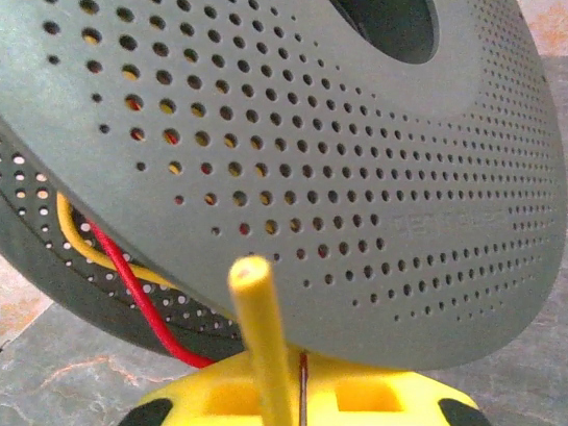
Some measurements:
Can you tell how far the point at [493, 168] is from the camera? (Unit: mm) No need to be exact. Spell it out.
One hundred six millimetres.
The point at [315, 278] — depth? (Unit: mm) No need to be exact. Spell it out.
Sixty-eight millimetres.
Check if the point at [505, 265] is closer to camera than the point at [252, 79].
No.
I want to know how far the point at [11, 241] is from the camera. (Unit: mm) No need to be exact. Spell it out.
Ninety-nine millimetres.
